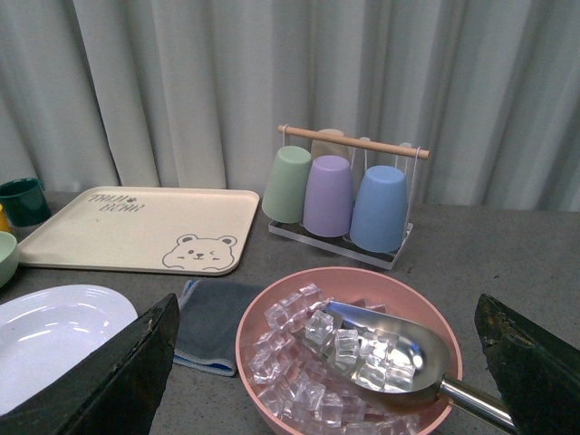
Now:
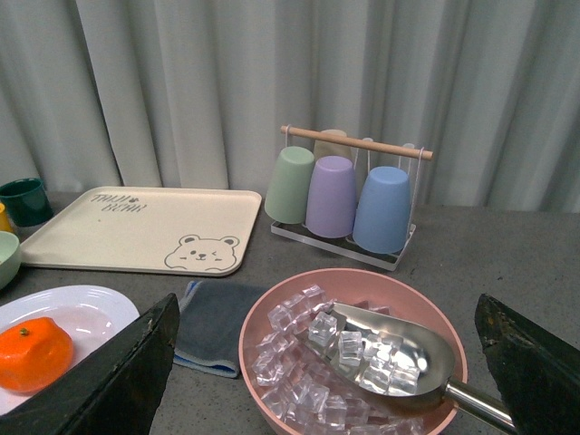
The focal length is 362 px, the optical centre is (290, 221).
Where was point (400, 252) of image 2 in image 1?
[397, 251]
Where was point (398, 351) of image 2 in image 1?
[394, 348]
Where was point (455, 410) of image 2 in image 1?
[450, 406]
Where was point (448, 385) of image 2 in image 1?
[442, 382]
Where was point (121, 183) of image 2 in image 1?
[119, 183]
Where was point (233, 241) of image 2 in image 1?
[230, 240]
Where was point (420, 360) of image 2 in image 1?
[415, 357]
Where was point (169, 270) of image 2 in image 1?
[167, 269]
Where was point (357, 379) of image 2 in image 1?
[353, 376]
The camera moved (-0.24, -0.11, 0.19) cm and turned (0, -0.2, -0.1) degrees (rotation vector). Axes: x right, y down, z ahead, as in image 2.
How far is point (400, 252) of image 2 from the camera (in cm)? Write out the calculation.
Same point in image 1: (397, 251)
Lens distortion: small
Without the rotation = (397, 251) rotated by (0, 0.2, 0.1) degrees = (398, 251)
Shift in x = 398 − 400 = -2 px, too small to triangulate
Depth ≈ 57.4 cm
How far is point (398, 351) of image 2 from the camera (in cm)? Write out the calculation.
Same point in image 1: (394, 348)
Lens distortion: small
Without the rotation = (394, 348) rotated by (0, 0.2, 0.1) degrees = (395, 348)
Shift in x = 395 − 398 = -3 px, too small to triangulate
Depth ≈ 32.2 cm
